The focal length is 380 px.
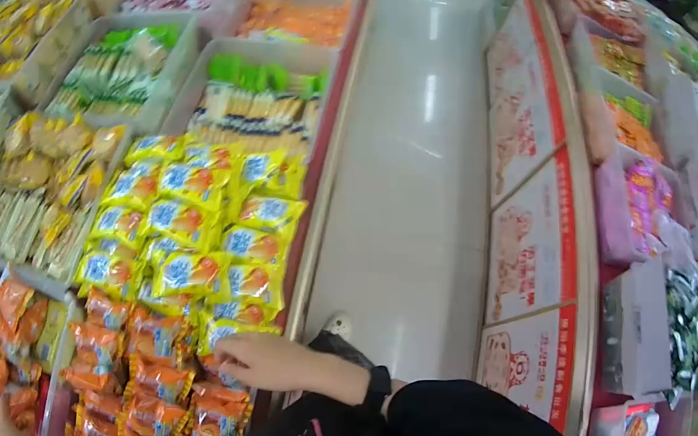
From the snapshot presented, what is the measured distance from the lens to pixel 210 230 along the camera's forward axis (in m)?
0.503

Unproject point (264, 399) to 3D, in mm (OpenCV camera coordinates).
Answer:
(-152, 324, 611)

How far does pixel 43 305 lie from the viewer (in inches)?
17.96

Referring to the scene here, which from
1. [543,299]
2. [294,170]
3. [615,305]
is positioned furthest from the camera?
[543,299]

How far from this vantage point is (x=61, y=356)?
403mm

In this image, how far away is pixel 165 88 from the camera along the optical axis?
2.146ft

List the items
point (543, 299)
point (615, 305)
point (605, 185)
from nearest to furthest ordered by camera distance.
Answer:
point (615, 305) < point (605, 185) < point (543, 299)

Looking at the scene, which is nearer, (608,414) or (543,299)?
(608,414)

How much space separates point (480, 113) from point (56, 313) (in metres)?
1.927

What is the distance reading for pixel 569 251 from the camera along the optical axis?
2.994ft

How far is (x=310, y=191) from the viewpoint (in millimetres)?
735

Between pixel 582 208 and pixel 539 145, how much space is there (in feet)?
1.310

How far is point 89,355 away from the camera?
0.418 meters

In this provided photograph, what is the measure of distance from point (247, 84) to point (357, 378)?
2.153ft

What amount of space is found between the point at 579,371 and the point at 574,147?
624mm

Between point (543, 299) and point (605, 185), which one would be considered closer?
point (605, 185)

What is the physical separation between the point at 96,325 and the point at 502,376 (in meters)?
1.135

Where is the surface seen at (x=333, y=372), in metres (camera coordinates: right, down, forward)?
(-0.016, 0.159, 0.367)

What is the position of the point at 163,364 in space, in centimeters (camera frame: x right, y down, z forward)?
(-24.9, 19.2, 43.4)

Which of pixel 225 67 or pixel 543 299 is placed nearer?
pixel 225 67

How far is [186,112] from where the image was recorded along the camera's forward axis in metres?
0.721

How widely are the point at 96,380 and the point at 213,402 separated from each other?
17.2cm

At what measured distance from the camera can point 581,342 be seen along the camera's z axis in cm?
72.2
